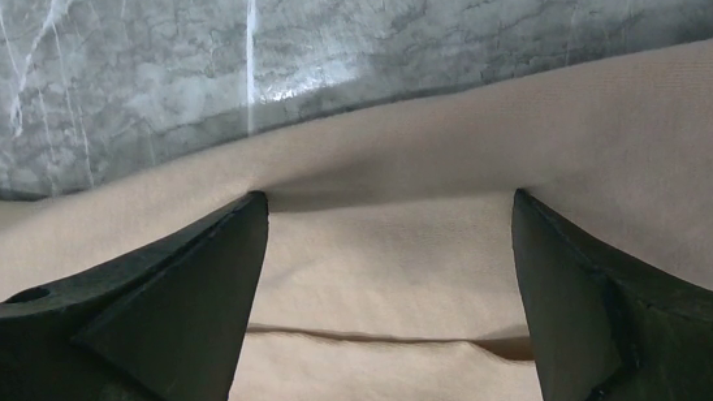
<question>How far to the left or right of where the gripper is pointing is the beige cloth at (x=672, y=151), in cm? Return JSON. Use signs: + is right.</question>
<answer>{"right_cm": 7.2}</answer>
